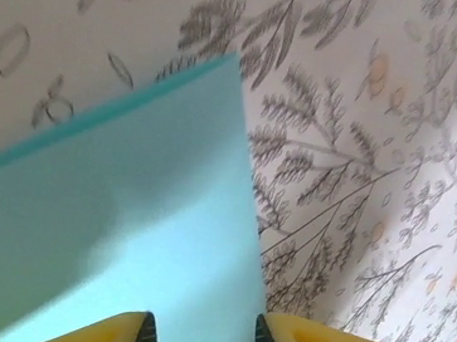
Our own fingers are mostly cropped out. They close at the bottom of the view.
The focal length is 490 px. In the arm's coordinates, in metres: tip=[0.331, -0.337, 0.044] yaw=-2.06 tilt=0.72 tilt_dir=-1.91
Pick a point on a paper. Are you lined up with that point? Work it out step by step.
Paper: at (118, 211)
Going straight down, the gripper lands at: (128, 276)
Error right in the image: about -0.002 m
Error up in the image: about 0.016 m
Image right, in the arm's axes = (cos(yaw), sin(yaw)) = (cos(-2.06), sin(-2.06)) = (-0.470, -0.883)
Image up, in the arm's axes = (-sin(yaw), cos(yaw)) = (0.883, -0.470)
Move = error right * image right + error up * image up = -0.002 * (-0.470, -0.883) + 0.016 * (0.883, -0.470) = (0.015, -0.006) m
Goal = tip + move = (0.331, -0.337) + (0.015, -0.006) = (0.346, -0.343) m
Length of the move = sqrt(0.015^2 + (-0.006)^2) = 0.016 m
Lined up (within 0.02 m)? 0.016 < 0.02, so yes
